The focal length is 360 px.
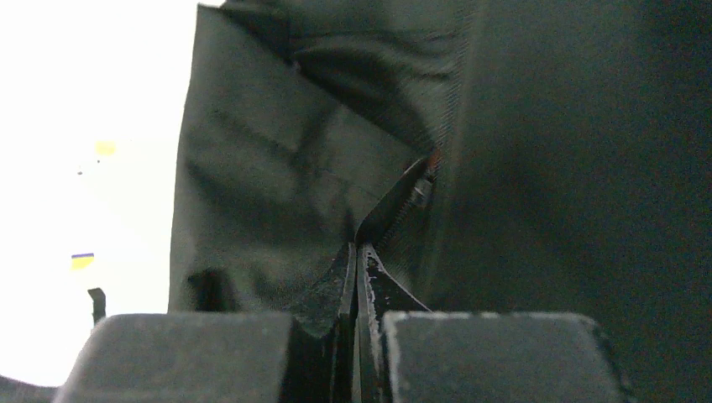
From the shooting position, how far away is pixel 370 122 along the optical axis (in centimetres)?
18.9

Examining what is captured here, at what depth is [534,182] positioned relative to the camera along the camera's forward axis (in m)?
0.135

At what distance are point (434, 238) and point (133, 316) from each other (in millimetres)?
136

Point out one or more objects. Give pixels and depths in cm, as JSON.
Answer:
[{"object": "zipper", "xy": [419, 191], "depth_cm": 16.4}]

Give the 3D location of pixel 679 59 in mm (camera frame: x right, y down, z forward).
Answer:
(95, -44, 107)

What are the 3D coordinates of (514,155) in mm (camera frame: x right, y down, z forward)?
(59, -19, 139)

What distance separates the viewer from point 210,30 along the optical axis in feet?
0.724

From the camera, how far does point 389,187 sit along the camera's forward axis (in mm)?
178

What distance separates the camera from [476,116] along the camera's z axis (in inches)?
5.72

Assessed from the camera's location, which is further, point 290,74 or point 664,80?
point 290,74

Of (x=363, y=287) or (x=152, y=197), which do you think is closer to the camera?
(x=363, y=287)

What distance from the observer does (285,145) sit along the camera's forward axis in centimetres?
21.6

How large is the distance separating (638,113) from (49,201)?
0.932 metres

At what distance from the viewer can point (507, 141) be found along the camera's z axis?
0.457 feet

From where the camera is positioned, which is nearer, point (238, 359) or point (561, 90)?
point (238, 359)

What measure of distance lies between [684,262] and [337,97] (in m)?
0.163

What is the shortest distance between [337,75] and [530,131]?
108 mm

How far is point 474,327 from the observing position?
0.033m
